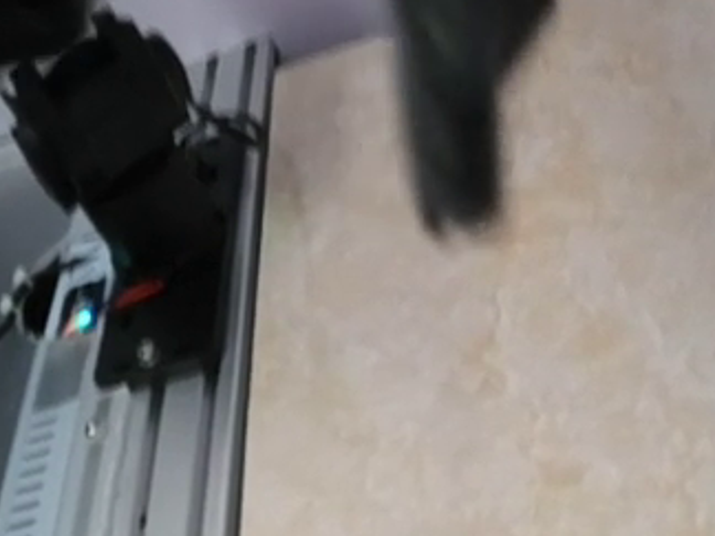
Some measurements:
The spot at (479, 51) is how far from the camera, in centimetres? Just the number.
7.2
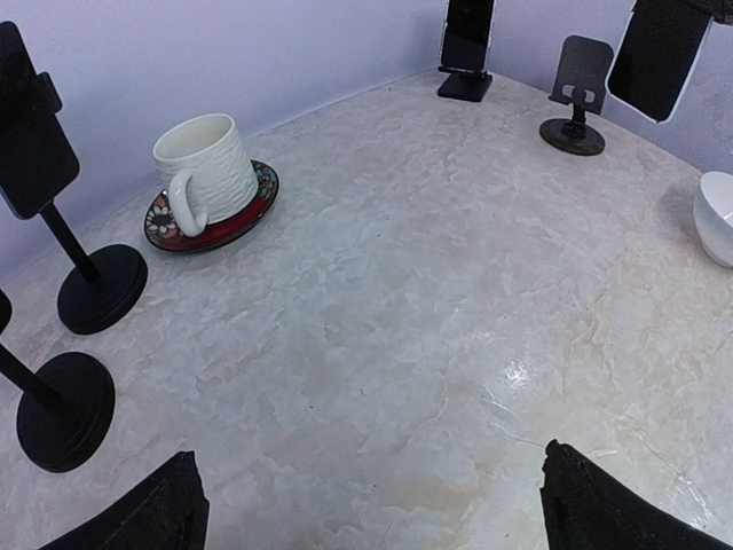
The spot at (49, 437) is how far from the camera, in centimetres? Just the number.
23.7
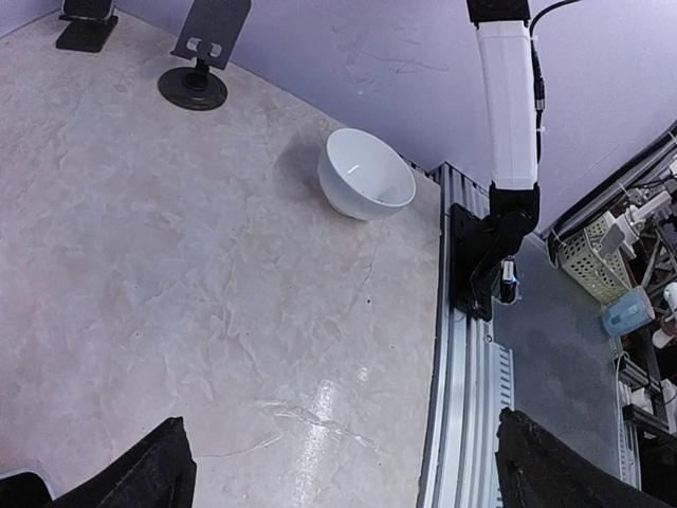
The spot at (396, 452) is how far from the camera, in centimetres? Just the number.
30.3
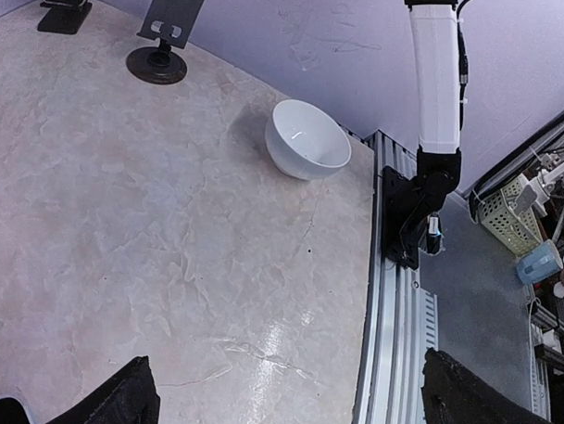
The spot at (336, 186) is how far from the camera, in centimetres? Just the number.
47.8
